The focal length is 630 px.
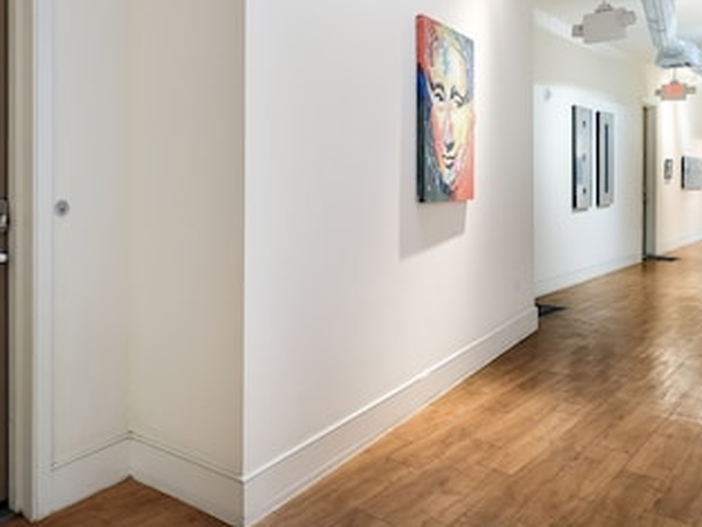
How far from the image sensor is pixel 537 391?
4.09 meters

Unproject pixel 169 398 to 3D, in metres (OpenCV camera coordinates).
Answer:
(-0.74, 0.53, 2.54)

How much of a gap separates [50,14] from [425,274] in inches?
93.7

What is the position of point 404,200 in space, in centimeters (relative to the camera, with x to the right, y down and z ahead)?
(26, -34, 340)

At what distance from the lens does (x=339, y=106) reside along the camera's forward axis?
9.12 ft

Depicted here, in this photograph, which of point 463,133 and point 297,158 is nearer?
point 297,158

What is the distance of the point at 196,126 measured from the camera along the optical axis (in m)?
2.33

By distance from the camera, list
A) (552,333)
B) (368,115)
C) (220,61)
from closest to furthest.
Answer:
(220,61) < (368,115) < (552,333)

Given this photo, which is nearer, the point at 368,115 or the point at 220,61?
the point at 220,61

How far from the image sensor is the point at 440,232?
3.85m

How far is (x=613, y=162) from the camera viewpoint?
9325 millimetres

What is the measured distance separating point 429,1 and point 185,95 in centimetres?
182

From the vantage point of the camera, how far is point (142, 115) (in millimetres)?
2472

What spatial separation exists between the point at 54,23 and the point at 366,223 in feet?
5.37

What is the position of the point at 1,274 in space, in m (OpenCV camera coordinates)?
(-1.30, 0.04, 2.20)

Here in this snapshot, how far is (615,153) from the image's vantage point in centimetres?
944

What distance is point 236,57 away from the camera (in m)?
2.20

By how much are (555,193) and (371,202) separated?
16.2 feet

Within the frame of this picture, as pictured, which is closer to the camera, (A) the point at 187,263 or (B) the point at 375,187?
(A) the point at 187,263

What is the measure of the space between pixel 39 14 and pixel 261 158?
97cm

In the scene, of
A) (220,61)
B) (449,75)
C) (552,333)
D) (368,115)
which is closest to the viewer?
(220,61)

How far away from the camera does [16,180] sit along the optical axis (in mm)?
2155

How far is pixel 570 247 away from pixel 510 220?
11.1ft
